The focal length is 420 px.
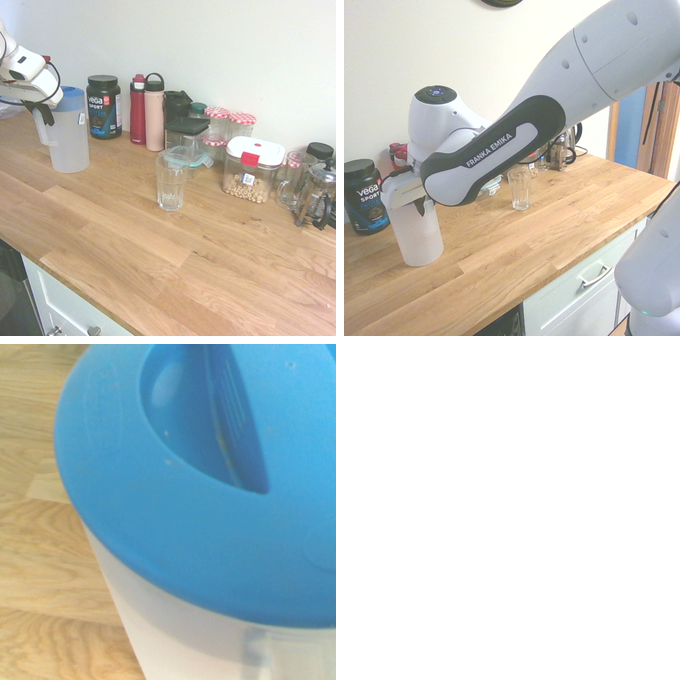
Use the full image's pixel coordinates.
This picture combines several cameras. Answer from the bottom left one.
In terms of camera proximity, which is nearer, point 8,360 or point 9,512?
point 9,512

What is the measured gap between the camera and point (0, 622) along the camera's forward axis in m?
0.322

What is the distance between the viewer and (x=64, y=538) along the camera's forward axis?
1.176ft

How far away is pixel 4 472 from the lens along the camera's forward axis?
1.295 feet

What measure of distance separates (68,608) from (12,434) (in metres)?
0.192

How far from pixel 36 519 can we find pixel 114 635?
0.125 metres

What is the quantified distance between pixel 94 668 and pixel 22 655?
53mm

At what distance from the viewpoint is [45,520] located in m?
0.368

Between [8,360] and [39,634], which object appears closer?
[39,634]

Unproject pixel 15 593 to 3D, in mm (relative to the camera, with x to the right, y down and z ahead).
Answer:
(-118, 63, 334)

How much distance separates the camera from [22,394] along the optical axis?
448 millimetres

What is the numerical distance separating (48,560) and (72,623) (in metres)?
0.058

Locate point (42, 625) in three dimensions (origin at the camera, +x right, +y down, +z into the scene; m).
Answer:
(-0.093, 0.084, 0.321)

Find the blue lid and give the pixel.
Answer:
(230, 484)

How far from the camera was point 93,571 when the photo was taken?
343 millimetres

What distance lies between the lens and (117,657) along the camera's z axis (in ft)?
1.009

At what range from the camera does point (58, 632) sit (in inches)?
12.50

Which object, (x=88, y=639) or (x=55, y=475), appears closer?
(x=88, y=639)
